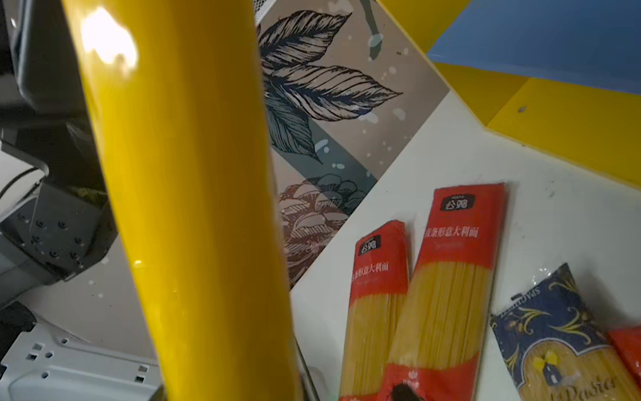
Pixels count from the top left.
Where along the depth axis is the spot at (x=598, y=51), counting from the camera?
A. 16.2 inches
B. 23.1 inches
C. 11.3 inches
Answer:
C.
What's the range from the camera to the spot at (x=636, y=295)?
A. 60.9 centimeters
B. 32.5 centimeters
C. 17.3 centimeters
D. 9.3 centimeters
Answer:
B.
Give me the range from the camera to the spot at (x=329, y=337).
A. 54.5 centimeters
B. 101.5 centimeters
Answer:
A.
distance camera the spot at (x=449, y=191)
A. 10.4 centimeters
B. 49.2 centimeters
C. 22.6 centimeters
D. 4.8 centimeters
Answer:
B.
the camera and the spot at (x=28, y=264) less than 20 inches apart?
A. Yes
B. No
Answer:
A.
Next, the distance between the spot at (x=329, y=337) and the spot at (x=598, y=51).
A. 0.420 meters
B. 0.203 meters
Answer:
A.
